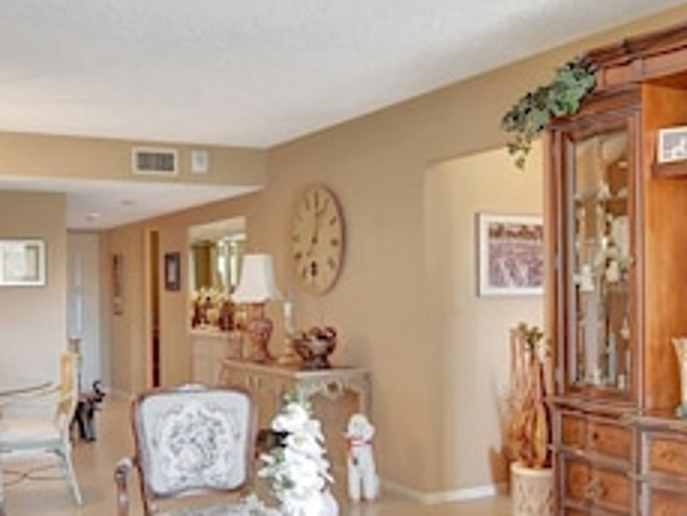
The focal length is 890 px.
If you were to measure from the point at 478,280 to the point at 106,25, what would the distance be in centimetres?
278

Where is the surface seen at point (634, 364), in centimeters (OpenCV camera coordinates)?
(112, 42, 344)

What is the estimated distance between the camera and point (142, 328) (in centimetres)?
1079

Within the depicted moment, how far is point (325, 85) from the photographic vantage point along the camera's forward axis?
502 cm

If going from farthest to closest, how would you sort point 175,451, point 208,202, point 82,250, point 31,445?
point 82,250 → point 208,202 → point 31,445 → point 175,451

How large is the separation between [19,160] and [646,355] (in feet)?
14.9

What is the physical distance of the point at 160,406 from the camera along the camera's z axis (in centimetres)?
359

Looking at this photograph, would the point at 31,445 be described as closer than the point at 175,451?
No

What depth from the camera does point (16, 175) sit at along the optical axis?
6.24 m

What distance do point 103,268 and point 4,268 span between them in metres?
4.64

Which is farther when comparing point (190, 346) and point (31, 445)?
point (190, 346)

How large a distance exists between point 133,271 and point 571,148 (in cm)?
806

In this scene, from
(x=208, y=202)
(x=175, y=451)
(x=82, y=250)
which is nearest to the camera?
(x=175, y=451)

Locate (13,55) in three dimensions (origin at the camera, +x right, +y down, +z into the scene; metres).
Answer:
(-1.57, -0.95, 4.24)

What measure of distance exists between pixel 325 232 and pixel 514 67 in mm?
2189

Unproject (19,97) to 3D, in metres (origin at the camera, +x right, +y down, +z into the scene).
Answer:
(-1.86, -0.91, 5.12)

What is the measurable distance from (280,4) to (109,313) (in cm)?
886

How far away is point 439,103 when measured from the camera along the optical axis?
5.21 meters

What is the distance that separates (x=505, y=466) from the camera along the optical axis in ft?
18.5

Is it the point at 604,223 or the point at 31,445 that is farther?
the point at 31,445

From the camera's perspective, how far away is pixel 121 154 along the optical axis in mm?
6545

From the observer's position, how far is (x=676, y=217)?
3.44 metres

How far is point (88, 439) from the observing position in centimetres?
784
